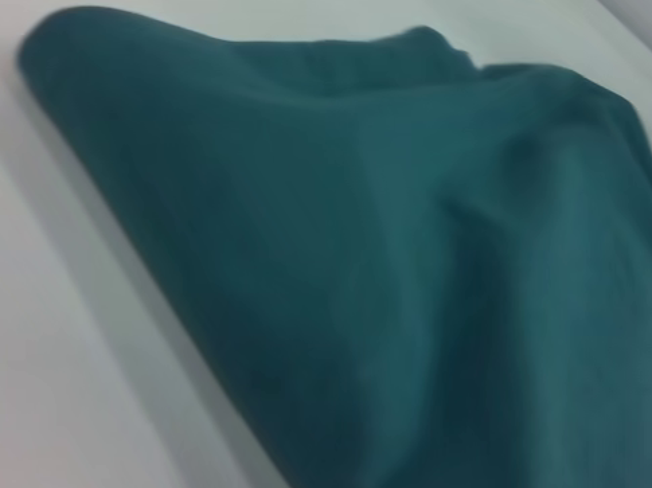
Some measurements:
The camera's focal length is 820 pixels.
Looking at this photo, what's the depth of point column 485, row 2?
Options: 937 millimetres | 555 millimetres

555 millimetres

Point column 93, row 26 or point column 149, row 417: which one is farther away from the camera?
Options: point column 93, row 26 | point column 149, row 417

point column 93, row 26

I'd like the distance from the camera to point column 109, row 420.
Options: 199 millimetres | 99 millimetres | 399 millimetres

199 millimetres

